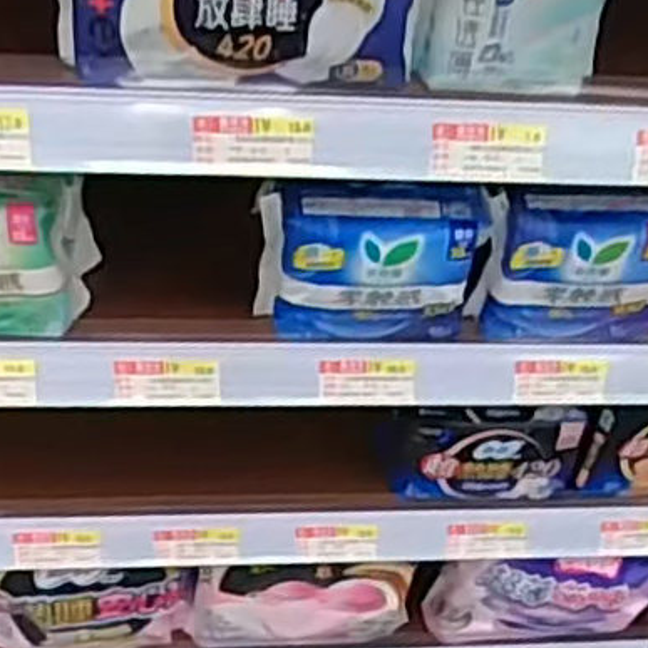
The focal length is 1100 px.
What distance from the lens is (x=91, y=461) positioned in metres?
0.87

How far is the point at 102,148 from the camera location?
589 millimetres

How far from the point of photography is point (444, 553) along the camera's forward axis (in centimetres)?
85.2

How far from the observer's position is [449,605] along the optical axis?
94.9cm

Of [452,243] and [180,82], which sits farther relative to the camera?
[452,243]

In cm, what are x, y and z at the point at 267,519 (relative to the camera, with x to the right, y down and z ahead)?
(-4.3, 14.7, 81.7)

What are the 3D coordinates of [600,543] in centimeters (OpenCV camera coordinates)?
(21.9, 17.4, 86.1)

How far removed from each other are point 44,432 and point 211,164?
1.187 feet

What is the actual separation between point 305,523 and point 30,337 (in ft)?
0.84

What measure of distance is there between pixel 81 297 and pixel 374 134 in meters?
0.23

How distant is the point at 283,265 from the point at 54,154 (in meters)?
0.16

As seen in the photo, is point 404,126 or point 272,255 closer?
point 404,126

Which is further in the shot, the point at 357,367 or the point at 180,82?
the point at 357,367

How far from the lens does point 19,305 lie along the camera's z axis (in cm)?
67.5

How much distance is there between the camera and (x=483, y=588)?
90.7 centimetres

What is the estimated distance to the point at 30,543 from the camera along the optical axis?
80.7 cm

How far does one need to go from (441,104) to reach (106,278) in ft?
0.89

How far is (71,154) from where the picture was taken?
0.59m

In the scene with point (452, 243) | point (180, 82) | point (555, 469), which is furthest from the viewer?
point (555, 469)

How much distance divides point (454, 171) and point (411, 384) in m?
0.17

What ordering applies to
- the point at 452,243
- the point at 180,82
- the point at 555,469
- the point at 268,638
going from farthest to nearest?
the point at 268,638, the point at 555,469, the point at 452,243, the point at 180,82

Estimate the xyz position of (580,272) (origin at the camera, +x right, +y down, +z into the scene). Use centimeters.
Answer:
(15.7, -3.1, 68.7)

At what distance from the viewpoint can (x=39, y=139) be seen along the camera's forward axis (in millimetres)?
583
